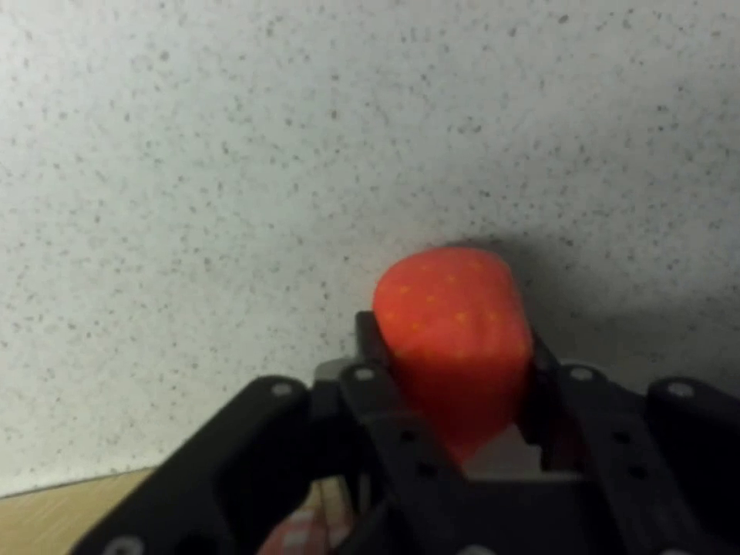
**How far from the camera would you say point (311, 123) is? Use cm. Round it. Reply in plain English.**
The depth is 17 cm.

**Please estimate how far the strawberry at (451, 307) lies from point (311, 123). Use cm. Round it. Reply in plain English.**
Best guess: 7 cm.

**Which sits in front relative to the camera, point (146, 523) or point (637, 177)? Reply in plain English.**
Point (146, 523), it seems.

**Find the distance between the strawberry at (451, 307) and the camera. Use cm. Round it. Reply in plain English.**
Its depth is about 14 cm.

